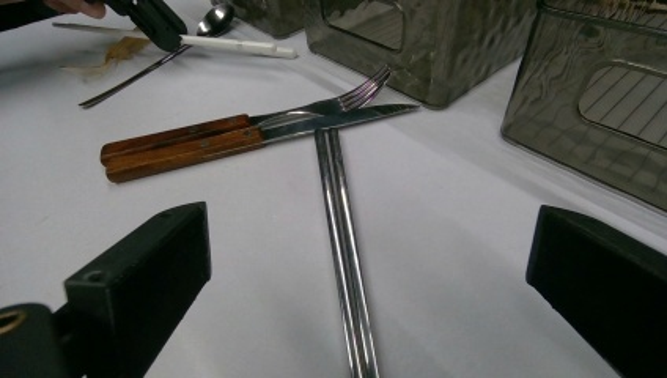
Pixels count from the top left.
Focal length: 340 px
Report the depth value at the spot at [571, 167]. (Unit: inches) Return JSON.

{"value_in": 7.4}

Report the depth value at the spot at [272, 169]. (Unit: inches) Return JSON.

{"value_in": 8.2}

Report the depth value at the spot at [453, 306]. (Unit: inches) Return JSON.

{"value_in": 5.6}

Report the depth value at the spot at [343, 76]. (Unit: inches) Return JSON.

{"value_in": 10.8}

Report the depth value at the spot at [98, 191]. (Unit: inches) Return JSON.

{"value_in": 8.3}

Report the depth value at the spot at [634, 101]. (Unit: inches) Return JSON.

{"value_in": 8.5}

